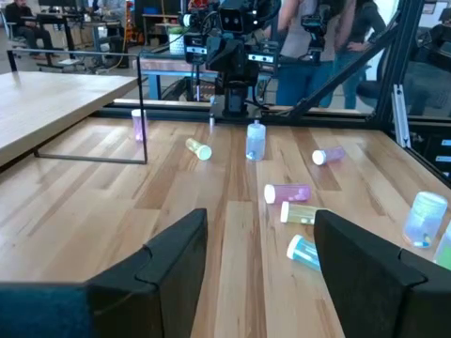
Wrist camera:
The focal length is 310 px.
Query: If someone crossed the white cap at pixel x=298, y=238 over to the gripper's opposite side, would it move left or right as seen by the camera?
Result: left
Query: If the robot shifts sideways to the camera's left, does it go away from or toward the white cap at pixel x=298, y=238?
Result: away from
